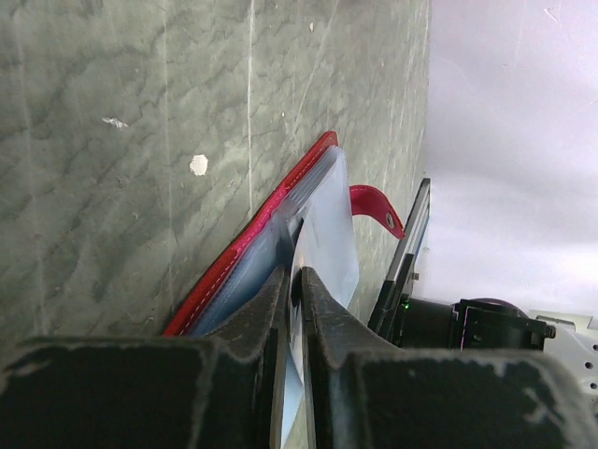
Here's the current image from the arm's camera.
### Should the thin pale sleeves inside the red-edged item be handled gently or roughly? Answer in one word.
Gently

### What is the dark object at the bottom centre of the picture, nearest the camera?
a robot gripper

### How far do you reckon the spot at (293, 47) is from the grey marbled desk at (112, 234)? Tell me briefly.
Around 111 millimetres.

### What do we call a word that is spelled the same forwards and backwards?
a palindrome

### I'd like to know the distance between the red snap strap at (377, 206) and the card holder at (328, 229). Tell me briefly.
Around 43 millimetres, point to point.

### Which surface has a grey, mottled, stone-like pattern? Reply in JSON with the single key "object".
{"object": "tabletop"}

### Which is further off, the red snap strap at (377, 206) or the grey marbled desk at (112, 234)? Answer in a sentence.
My answer is the red snap strap.

